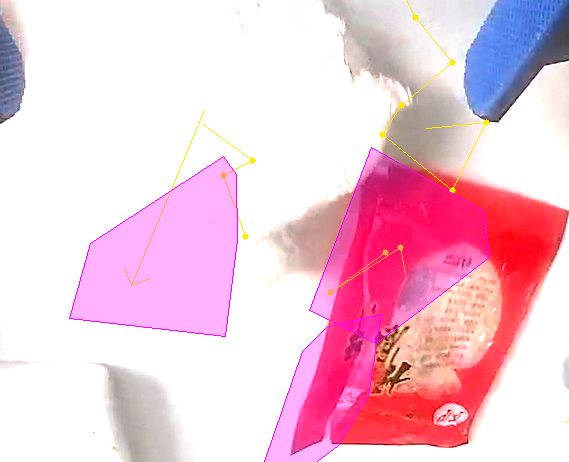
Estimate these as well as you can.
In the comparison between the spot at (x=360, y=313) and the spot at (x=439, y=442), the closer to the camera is the spot at (x=360, y=313).
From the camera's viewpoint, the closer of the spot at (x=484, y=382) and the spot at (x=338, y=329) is the spot at (x=338, y=329).
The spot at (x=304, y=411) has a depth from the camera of 20 centimeters.
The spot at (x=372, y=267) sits 18 centimeters from the camera.
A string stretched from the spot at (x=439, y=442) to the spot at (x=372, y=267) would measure 10 centimeters.
